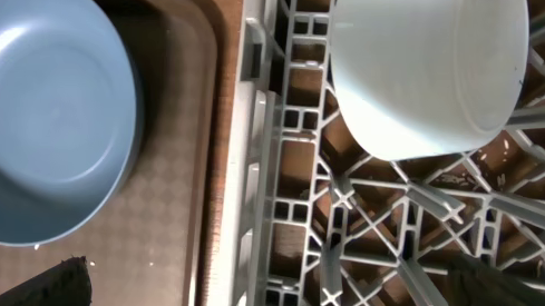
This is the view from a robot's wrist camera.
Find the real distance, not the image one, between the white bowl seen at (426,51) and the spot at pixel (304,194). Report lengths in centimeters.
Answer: 14.4 cm
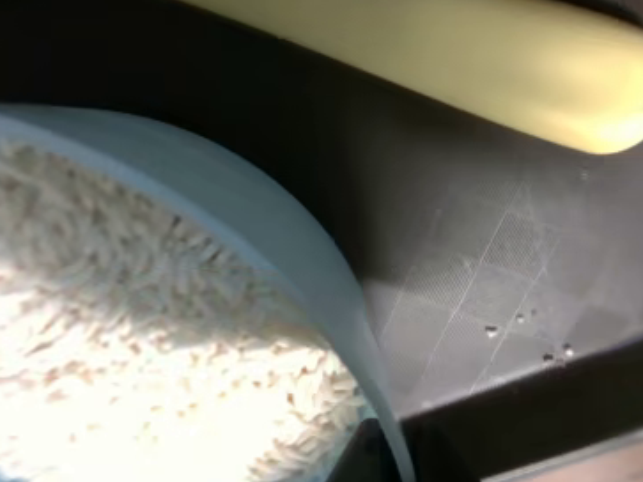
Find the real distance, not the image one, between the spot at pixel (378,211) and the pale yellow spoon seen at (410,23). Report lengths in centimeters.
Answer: 3.6 cm
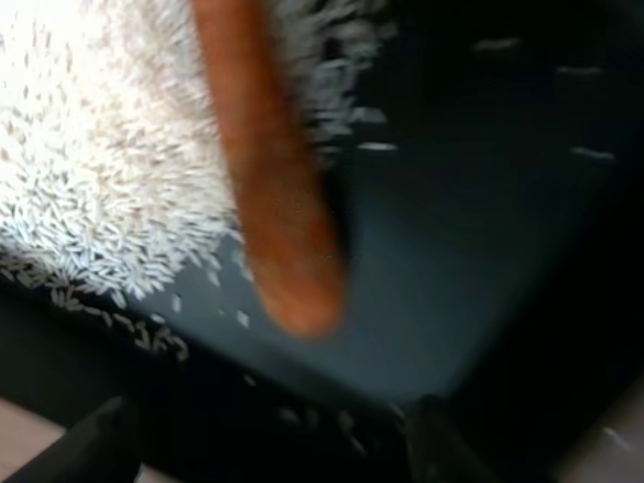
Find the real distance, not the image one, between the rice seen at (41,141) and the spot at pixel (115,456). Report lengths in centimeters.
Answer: 11.1 cm
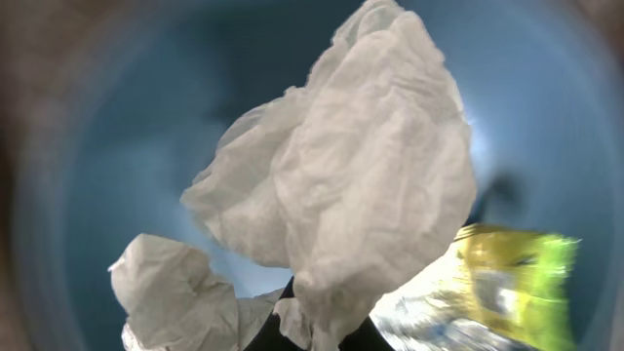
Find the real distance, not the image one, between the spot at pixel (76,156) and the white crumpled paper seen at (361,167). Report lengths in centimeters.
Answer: 14.1 cm
